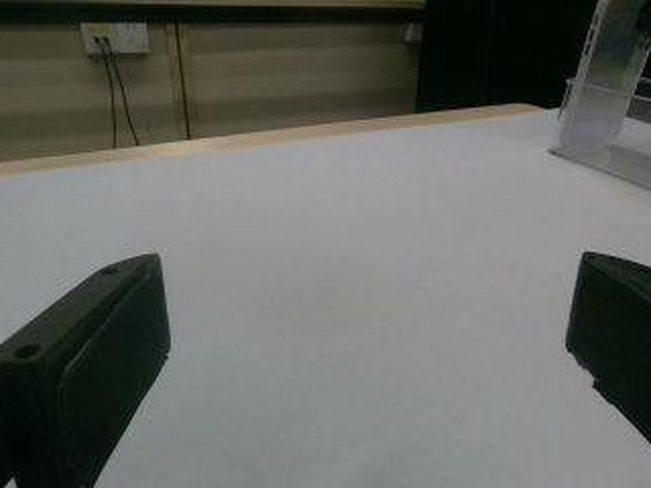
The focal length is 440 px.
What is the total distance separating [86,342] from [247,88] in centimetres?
158.4

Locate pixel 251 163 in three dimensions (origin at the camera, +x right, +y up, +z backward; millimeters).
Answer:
(-66, 71, -390)

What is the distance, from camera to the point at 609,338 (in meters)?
0.081

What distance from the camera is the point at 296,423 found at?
17.7cm

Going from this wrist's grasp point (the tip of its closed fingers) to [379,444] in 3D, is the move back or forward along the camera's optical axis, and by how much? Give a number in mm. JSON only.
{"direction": "forward", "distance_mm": 58}

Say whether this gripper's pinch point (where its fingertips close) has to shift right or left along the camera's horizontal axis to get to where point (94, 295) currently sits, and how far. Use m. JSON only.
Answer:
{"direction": "left", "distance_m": 0.047}

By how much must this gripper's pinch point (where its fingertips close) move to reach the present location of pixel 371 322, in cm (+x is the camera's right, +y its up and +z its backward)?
(1.4, -3.3, -11.5)

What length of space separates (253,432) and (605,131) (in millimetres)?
409

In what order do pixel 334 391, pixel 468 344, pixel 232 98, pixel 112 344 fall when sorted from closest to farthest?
pixel 112 344 < pixel 334 391 < pixel 468 344 < pixel 232 98

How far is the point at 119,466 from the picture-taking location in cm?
15.8

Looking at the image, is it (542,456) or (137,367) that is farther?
(542,456)

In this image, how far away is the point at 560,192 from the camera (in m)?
0.378

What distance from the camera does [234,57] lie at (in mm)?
1454

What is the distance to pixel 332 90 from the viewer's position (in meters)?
1.713

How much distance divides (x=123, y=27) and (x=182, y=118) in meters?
0.314

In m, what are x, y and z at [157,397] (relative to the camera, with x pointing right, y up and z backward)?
(-0.070, -0.064, -0.183)

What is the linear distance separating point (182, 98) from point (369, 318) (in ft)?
4.550

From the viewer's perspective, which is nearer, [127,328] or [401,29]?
[127,328]

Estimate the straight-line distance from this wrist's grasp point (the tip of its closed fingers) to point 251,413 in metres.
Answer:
0.099

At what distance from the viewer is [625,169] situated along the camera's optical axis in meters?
0.399

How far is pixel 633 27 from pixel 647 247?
235mm

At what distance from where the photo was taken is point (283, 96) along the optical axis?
161.6 cm

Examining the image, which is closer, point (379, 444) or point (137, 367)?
point (137, 367)

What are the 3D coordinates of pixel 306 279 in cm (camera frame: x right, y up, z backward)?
(-1.1, -2.1, -25.6)

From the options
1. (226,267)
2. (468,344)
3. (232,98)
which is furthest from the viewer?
(232,98)

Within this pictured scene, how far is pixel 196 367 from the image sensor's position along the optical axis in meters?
0.198

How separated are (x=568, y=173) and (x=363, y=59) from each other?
1.465m
